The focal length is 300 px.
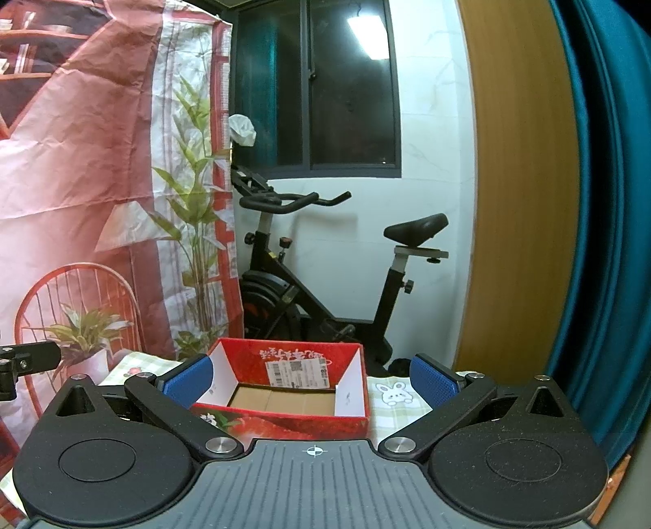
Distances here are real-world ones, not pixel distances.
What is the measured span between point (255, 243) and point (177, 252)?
425mm

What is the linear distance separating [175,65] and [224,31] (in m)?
0.36

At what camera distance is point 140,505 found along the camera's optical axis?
0.03 m

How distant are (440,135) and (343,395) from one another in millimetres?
1153

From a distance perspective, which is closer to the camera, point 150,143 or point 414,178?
point 150,143

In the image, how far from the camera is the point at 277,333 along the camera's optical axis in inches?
53.98

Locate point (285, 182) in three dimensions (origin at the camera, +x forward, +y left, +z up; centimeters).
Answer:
(148.8, 13.2, 51.6)

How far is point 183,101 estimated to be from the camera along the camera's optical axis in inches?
32.43

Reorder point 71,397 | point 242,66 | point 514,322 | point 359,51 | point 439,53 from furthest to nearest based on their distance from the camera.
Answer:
point 242,66, point 359,51, point 439,53, point 514,322, point 71,397

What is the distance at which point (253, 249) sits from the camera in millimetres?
1309

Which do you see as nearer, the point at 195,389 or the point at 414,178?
the point at 195,389

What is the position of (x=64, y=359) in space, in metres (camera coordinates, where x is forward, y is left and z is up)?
(0.559, 0.625, -0.191)

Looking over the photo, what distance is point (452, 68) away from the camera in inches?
39.39

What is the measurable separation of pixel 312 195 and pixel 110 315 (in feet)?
2.35

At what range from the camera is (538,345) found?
66.0 centimetres

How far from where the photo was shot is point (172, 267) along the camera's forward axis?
91.9 cm

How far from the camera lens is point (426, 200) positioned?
125.0cm

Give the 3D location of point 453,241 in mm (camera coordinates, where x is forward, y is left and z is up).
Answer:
(1243, -633, 187)

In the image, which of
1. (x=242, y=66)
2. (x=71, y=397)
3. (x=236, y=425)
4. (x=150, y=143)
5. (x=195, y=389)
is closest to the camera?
(x=71, y=397)

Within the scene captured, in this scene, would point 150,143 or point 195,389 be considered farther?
point 150,143

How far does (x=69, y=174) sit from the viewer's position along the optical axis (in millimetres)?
529

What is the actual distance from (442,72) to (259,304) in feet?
4.49

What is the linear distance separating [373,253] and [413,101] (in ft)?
2.47
